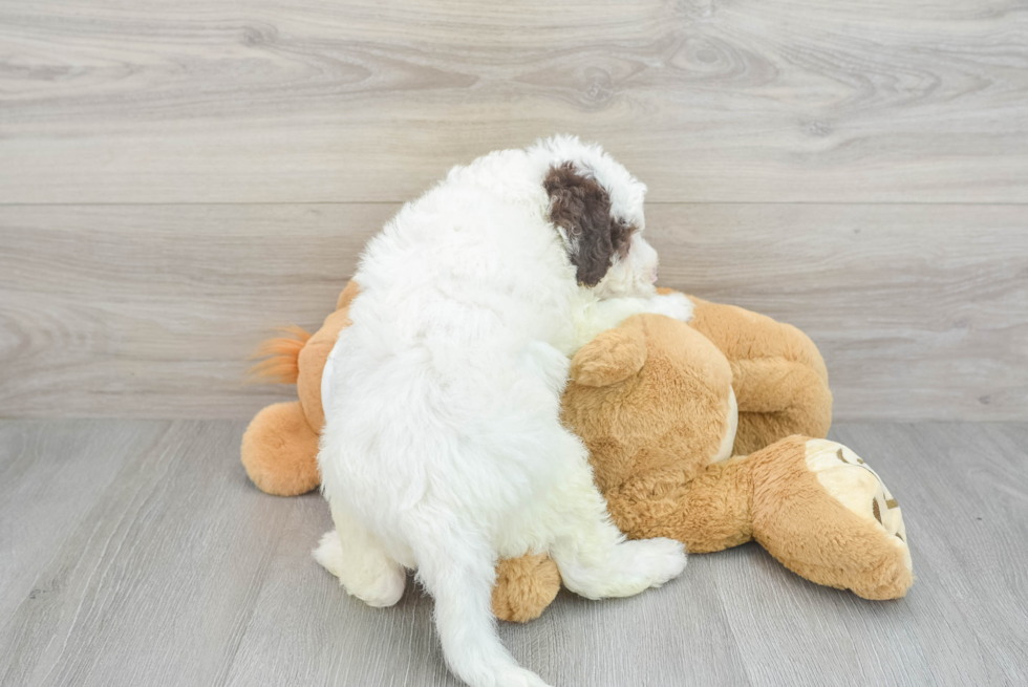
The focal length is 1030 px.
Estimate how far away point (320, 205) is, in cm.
81.5
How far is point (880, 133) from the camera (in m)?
0.79
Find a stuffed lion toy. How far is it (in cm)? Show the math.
Location: (661, 450)
Edges: (257, 371), (881, 481)
Span in the image = sqrt((881 - 257)^2 + (481 - 371)^2) = 634 px
Real span: about 42.0 cm
Distance = focal length * real span / span in the image = 1030 * 42.0 / 634 = 68.2 cm
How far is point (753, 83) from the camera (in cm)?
77.2
